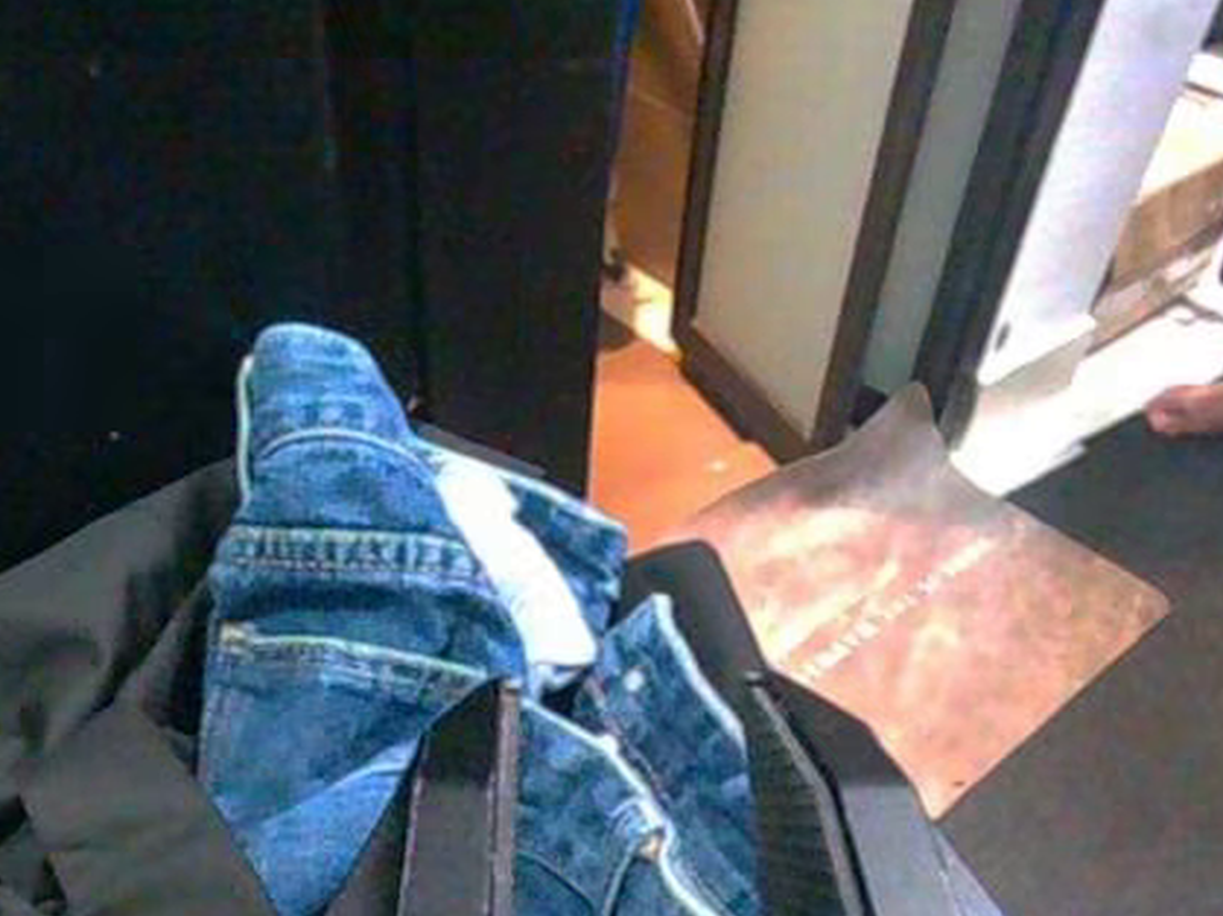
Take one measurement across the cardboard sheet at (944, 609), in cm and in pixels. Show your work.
Physical size ~ 32.8 cm
Opposite edges: (787, 463), (1055, 711)
Size in pixels = sqrt((1055 - 787)**2 + (711 - 463)**2) = 365 px
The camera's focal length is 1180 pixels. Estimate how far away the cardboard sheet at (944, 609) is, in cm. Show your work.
Distance = focal length * physical size / size in pixels = 1180 * 32.8 / 365 = 106.0 cm
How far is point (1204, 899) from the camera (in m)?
0.865
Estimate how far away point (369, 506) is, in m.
0.332
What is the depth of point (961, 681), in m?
0.996
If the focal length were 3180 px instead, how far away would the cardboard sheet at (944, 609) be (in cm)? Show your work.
Distance = focal length * physical size / size in pixels = 3180 * 32.8 / 365 = 285.8 cm
